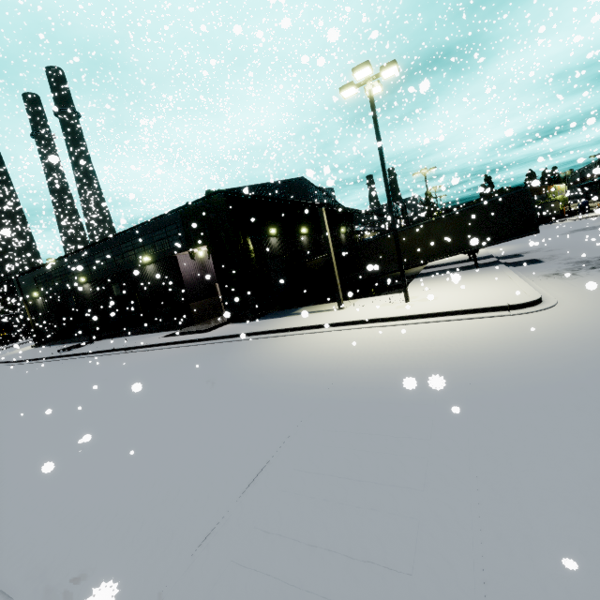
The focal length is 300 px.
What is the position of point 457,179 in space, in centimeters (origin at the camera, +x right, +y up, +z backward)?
(383, 294, -731)

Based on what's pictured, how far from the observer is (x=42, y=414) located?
33.0ft

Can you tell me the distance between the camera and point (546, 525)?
2994 mm

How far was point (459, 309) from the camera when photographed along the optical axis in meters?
10.6

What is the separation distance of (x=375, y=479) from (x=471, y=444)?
1.51 m

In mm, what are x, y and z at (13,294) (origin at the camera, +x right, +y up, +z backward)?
(-66709, 1201, -69875)

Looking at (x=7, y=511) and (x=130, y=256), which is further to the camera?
(x=130, y=256)

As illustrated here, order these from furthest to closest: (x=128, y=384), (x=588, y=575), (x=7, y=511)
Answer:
(x=128, y=384)
(x=7, y=511)
(x=588, y=575)

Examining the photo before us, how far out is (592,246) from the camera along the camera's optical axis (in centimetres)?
2008

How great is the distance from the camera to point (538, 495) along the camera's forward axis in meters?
3.33

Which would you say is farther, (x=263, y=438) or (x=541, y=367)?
(x=541, y=367)

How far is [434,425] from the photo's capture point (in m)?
4.96

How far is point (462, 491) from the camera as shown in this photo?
11.8ft

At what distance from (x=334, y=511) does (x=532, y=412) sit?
11.5 feet

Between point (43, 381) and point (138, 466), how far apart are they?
1431 centimetres

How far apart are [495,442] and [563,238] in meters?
33.4

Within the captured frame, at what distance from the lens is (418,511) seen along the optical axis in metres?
3.46

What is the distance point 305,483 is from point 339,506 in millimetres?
690

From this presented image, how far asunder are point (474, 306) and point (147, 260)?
20.7 meters

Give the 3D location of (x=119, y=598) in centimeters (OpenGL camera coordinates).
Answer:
(-193, -319, -320)

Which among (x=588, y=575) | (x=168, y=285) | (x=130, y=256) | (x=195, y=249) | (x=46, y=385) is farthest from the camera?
(x=130, y=256)

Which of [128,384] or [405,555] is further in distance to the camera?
[128,384]

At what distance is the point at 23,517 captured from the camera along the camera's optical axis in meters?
4.92
